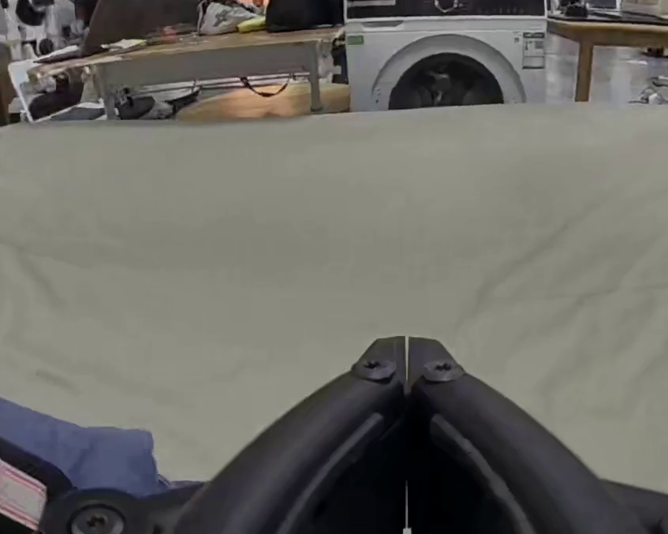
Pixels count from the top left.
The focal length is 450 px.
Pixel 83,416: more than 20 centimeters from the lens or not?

Yes

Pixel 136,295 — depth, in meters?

Around 0.402 meters.

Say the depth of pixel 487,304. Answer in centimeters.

About 34.6 centimeters.

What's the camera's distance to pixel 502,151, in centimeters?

63.1 centimeters, roughly.

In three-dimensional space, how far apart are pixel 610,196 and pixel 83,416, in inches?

Roughly 22.4 inches.

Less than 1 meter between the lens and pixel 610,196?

Yes

